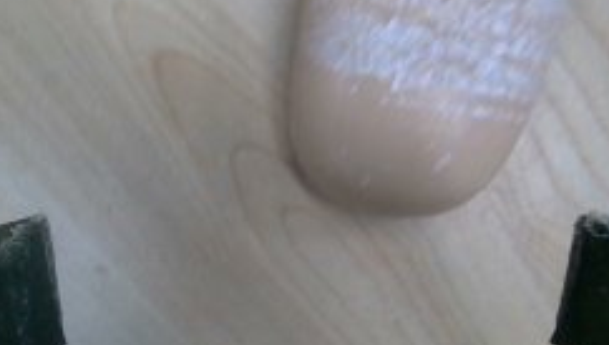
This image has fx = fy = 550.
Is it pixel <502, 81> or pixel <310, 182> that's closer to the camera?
That would be pixel <502, 81>.
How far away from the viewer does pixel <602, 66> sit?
That's 0.151 metres.
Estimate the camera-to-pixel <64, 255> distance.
The depth is 0.145 metres.
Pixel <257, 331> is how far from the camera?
Roughly 0.156 metres.
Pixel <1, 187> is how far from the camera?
It's 0.140 metres away.
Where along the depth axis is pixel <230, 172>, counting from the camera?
0.146 metres, roughly.
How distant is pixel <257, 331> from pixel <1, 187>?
Best guess: 0.080 metres.
